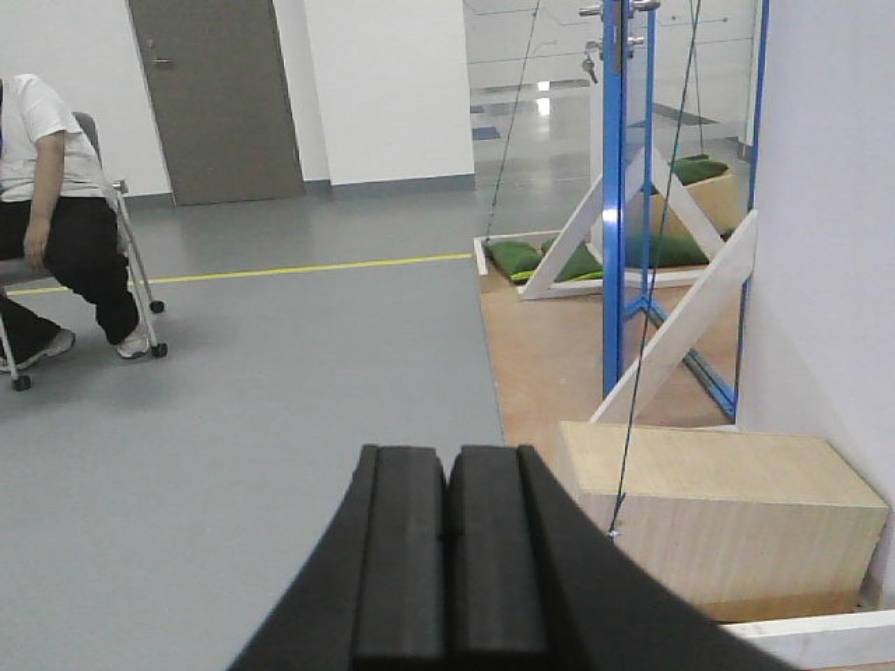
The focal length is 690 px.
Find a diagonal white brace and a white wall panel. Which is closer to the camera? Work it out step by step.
Diagonal white brace: at (678, 327), depth ~ 158.8 cm
White wall panel: at (825, 211), depth ~ 122.6 cm
Compare the depths: 122.6 < 158.8
Closer: white wall panel
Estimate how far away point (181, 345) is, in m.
2.65
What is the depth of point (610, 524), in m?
1.08
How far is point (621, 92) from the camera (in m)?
1.53
